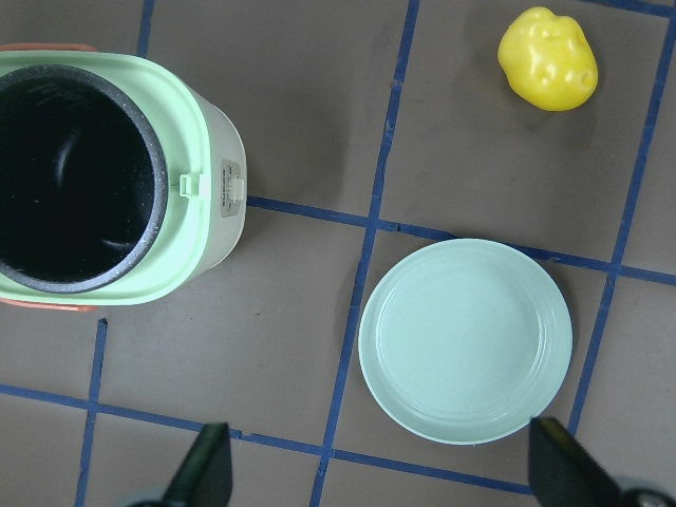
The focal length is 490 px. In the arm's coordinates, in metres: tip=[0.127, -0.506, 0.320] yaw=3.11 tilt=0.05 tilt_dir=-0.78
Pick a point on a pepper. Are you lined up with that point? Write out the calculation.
Pepper: at (547, 59)
Where the gripper would land: (366, 292)
Offset right in the image: about 0.155 m
Offset up in the image: about 0.204 m
Image right, in the arm's axes = (cos(yaw), sin(yaw)) = (cos(3.11), sin(3.11)) = (-1.000, 0.032)
Image up, in the arm's axes = (-sin(yaw), cos(yaw)) = (-0.032, -1.000)
Move = offset right * image right + offset up * image up = 0.155 * (-1.000, 0.032) + 0.204 * (-0.032, -1.000) = (-0.162, -0.199) m
Goal = tip + move = (0.127, -0.506) + (-0.162, -0.199) = (-0.035, -0.705) m
Length of the move = sqrt((-0.162)^2 + (-0.199)^2) = 0.257 m
Lined up (within 0.02 m)? 0.257 >= 0.02, so no
